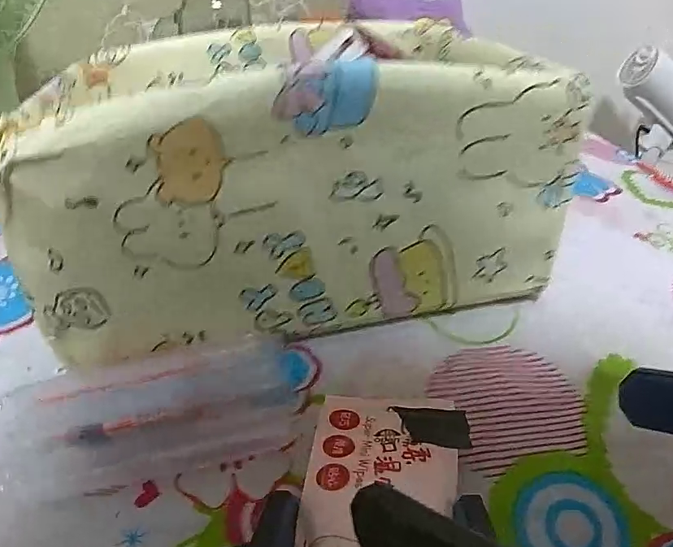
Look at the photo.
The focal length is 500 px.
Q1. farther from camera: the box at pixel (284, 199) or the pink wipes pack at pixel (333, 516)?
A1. The box.

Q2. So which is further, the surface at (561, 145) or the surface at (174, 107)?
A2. The surface at (561, 145).

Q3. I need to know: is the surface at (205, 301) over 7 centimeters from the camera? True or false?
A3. True.

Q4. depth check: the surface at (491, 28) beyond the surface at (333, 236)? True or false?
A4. True.

